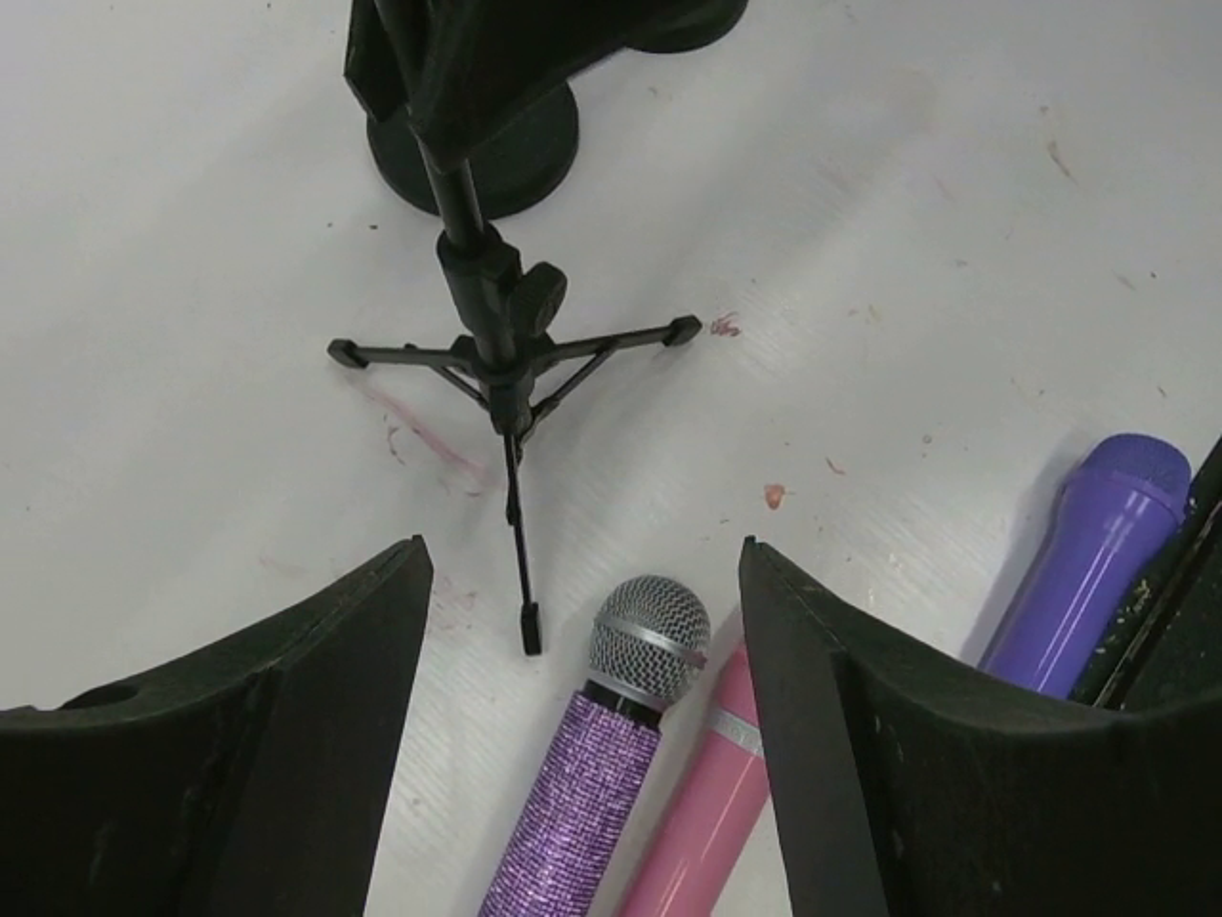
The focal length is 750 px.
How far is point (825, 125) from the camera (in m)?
0.432
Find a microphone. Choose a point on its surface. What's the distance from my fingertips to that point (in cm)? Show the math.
Where the fingertips would meet: pixel (583, 562), depth ≈ 14.9 cm
Microphone: pixel (652, 625), depth ≈ 30.4 cm
Ahead = object depth − fingertip depth = 30.4 − 14.9 = 15.5 cm
Right of the fingertips ≈ 2.1 cm
Down from the fingertips ≈ 4.5 cm
Straight-line distance = √(ahead² + right² + down²) = √(15.5² + 2.1² + 4.5²) = 16.3 cm
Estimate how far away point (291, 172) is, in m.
0.405
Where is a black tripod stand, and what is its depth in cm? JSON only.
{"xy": [493, 363], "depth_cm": 28.2}
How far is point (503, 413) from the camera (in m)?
0.305
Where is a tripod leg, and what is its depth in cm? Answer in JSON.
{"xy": [531, 635], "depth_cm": 33.6}
